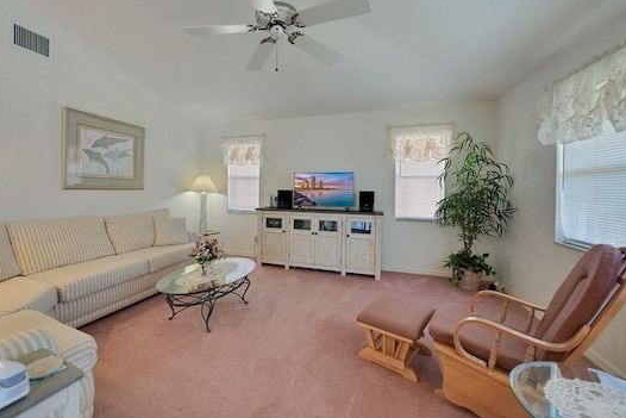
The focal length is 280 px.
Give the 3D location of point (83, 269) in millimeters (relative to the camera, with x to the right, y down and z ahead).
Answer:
(-2159, 563, 2488)

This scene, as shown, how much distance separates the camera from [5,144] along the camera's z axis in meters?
2.35

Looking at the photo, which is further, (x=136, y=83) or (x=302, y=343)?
(x=136, y=83)

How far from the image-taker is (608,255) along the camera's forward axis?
1577 millimetres

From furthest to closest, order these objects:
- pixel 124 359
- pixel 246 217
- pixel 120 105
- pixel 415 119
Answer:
pixel 246 217 > pixel 415 119 > pixel 120 105 > pixel 124 359

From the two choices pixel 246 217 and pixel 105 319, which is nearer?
pixel 105 319

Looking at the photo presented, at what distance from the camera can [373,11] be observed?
230cm

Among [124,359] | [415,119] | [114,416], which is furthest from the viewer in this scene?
[415,119]

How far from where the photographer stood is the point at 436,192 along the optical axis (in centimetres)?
423

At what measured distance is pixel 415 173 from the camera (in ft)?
14.0

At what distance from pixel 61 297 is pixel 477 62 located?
440 cm

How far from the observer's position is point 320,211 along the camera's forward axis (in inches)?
165

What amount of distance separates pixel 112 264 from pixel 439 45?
12.5 feet

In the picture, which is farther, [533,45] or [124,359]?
[533,45]

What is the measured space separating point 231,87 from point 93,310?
3003 millimetres

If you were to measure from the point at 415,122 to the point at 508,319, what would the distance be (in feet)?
8.70

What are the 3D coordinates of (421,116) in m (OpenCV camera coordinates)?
(1.53, -1.35, 4.17)

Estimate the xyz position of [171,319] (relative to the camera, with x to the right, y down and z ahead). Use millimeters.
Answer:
(-1343, 1031, 2606)

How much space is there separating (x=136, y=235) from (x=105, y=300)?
1019 millimetres

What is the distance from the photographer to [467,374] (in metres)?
1.75

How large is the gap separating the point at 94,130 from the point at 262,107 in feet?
7.44

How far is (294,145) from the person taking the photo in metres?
4.70

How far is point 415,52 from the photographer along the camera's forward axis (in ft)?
9.38
